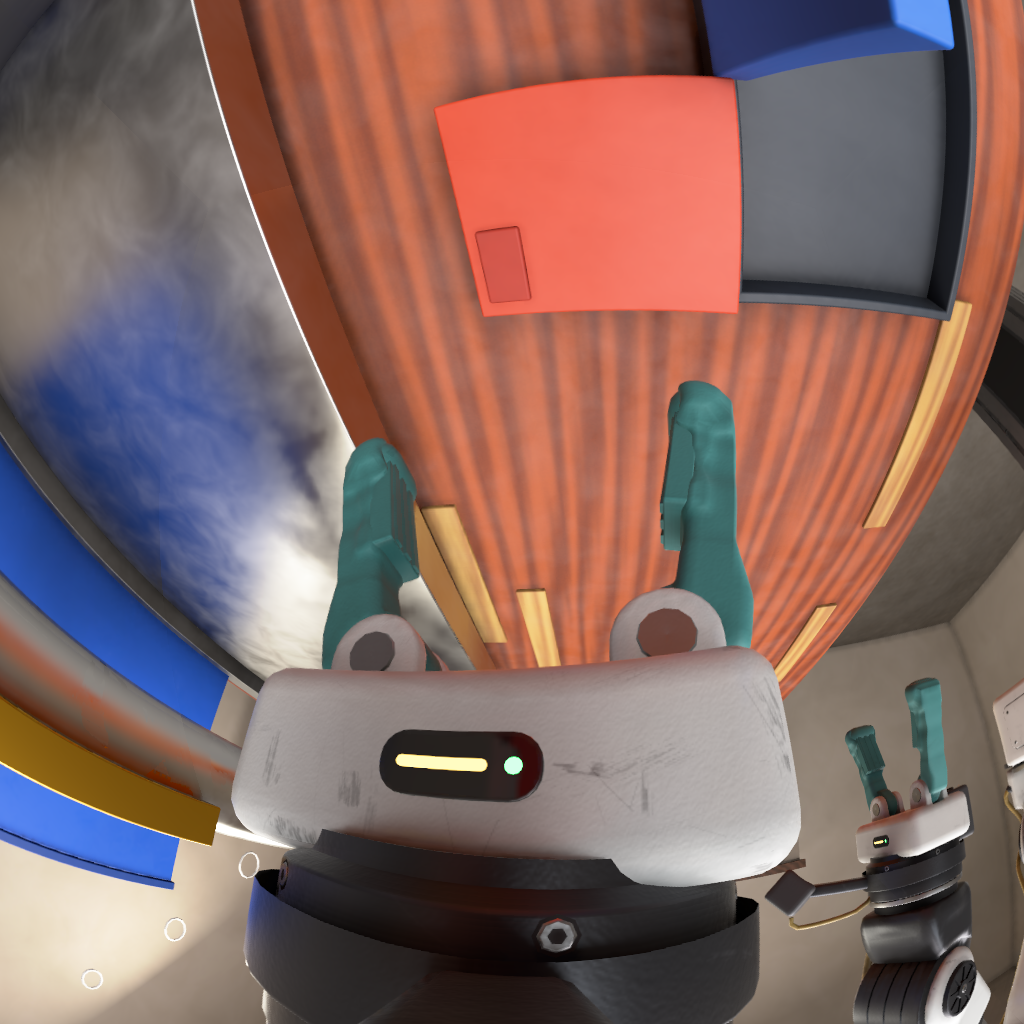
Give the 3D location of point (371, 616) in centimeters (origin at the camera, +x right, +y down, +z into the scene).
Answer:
(-2.7, 2.0, 8.1)

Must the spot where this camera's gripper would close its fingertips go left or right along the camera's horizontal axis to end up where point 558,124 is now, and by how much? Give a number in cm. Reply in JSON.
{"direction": "right", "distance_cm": 1.8}

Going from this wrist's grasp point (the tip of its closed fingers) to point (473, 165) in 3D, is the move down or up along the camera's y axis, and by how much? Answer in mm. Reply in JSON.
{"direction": "up", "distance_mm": 172}

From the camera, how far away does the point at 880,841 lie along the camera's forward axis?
149 mm

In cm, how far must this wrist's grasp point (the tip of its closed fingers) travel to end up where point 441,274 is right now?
21.6

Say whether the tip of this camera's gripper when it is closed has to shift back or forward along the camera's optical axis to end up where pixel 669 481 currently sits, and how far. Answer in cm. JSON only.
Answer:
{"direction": "back", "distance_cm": 3.5}

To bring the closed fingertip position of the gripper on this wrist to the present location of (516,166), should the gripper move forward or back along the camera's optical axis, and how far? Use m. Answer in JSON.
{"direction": "forward", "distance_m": 0.072}

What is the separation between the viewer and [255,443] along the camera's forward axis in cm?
30.4

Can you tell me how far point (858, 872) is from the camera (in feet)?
4.152

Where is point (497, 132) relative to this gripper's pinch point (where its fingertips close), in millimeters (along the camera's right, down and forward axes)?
(-13, -183, 59)

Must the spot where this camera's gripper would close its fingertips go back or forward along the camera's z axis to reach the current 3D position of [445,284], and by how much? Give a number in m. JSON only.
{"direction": "forward", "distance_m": 0.159}

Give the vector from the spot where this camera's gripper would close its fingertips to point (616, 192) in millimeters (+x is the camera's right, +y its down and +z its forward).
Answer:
(50, -150, 71)

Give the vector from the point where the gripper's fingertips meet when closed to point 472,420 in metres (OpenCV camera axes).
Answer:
(-0.038, -0.055, 0.243)

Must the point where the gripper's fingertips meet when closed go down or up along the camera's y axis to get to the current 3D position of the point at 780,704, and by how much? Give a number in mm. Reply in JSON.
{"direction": "down", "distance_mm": 41}

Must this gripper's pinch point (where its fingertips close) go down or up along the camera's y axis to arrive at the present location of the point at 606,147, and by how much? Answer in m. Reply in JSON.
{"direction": "up", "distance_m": 0.168}

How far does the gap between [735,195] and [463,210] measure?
15.2 cm

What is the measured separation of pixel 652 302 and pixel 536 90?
0.458 feet

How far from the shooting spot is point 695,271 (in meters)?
0.213

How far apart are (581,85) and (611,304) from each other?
13.1cm

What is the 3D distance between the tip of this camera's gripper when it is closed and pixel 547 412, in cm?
24.0
